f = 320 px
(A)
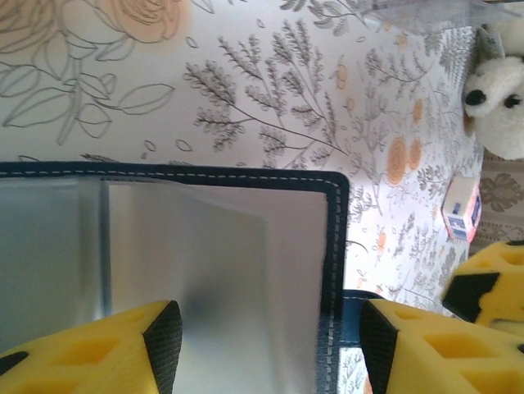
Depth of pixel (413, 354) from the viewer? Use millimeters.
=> 61 millimetres
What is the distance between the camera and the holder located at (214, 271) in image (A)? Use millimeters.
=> 95 millimetres
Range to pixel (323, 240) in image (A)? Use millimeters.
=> 93 millimetres
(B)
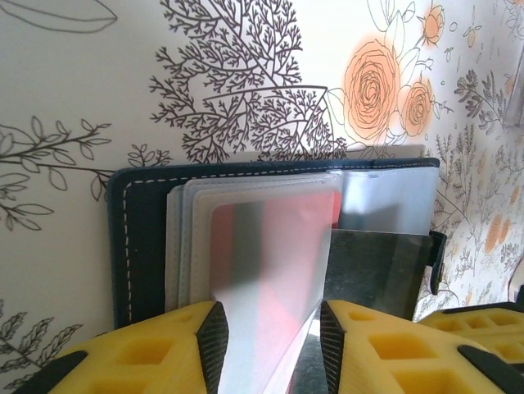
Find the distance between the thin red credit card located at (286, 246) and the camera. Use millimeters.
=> 109 millimetres
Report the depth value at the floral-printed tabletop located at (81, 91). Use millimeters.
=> 68 millimetres
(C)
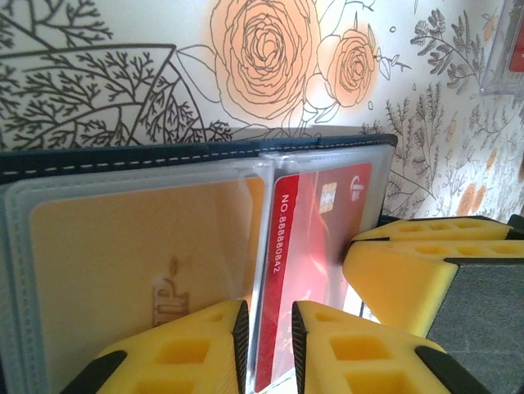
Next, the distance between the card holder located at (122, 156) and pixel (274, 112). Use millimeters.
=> 47 millimetres
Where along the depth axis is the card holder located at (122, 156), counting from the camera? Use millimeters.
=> 68 millimetres
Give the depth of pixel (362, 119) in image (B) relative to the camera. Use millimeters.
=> 132 millimetres
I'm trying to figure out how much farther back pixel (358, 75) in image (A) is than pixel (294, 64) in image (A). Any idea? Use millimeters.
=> 44 millimetres
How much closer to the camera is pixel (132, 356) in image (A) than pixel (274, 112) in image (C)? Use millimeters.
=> 33 millimetres
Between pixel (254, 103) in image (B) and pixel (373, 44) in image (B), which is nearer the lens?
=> pixel (254, 103) in image (B)
